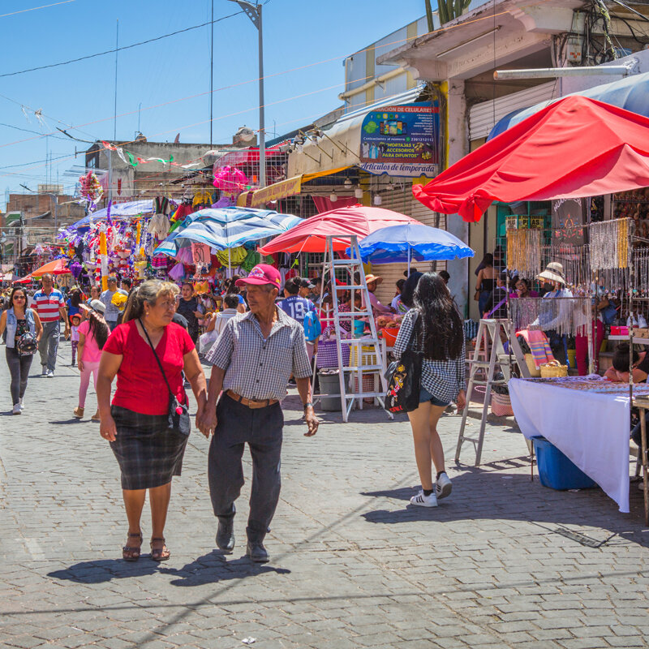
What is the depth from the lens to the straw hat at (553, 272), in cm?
975.8
